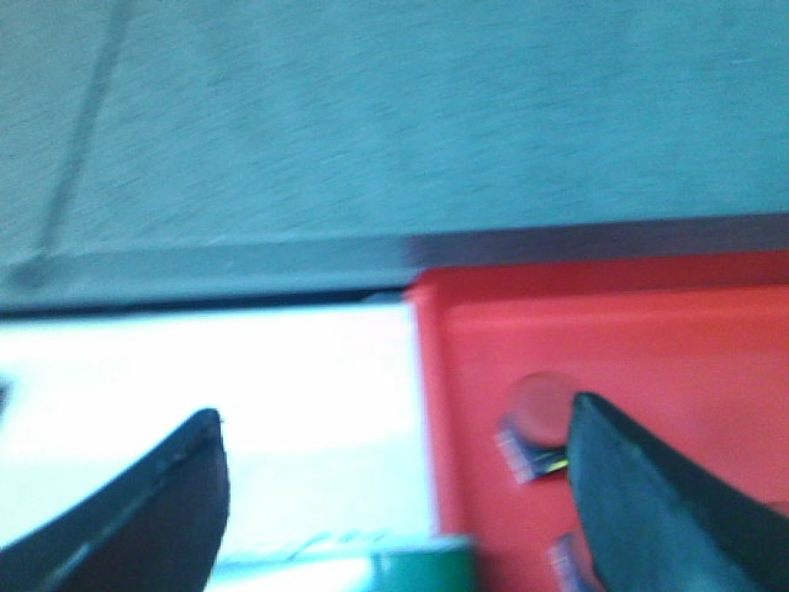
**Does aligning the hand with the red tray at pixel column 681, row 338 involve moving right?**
Yes.

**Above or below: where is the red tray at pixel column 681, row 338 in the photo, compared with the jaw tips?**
Above.

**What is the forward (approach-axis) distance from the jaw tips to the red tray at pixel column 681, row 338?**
26.5 centimeters.

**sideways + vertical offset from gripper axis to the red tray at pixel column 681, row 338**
18.5 centimeters right and 10.4 centimeters down.

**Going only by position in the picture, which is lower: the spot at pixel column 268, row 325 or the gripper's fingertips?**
The gripper's fingertips.

